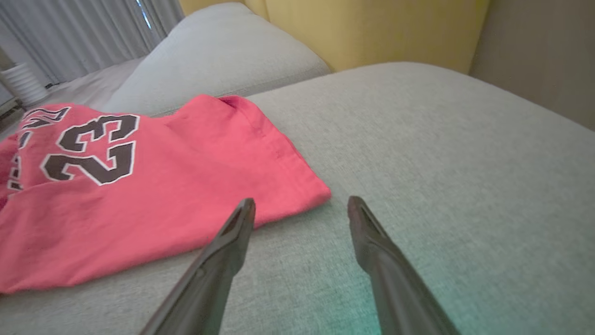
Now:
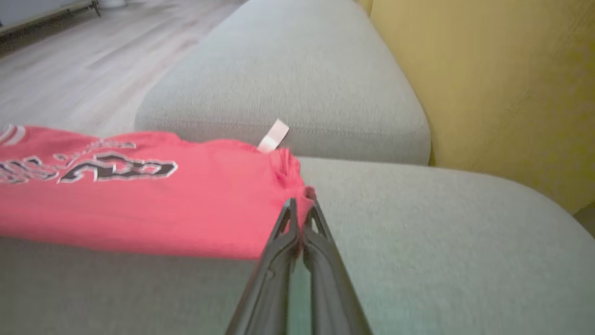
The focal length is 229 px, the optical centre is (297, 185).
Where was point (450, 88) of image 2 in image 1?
[327, 30]
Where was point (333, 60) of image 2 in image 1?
[238, 47]
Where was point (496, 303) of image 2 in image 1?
[359, 100]
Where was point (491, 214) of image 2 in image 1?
[359, 74]
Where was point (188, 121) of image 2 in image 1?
hidden
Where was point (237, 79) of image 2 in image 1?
[165, 81]
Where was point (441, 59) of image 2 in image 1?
[315, 15]
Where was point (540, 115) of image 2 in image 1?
[380, 12]
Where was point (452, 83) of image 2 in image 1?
[326, 26]
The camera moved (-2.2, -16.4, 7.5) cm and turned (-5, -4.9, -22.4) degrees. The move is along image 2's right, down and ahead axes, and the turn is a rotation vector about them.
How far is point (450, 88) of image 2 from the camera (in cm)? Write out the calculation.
Same point in image 1: (327, 30)
Lens distortion: small
Corrected for the turn = (327, 30) rotated by (5, 4.9, 22.4) degrees = (416, 25)
Disparity in y = 25 - 88 = -63 px
Pixels from centre = 25 - 185 = -160 px
Depth = (focal length * move down - pixels from centre * move ahead) / disparity = (229 * (-16.4) - (-160) * 7.5) / (-63) = (-3755.6 - (-1200)) / (-63) = -2555.6 / (-63) = 40.6 cm
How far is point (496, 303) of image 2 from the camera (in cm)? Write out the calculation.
Same point in image 1: (359, 100)
Lens distortion: too large to triangulate
Depth by eye ≈ 16.2 cm
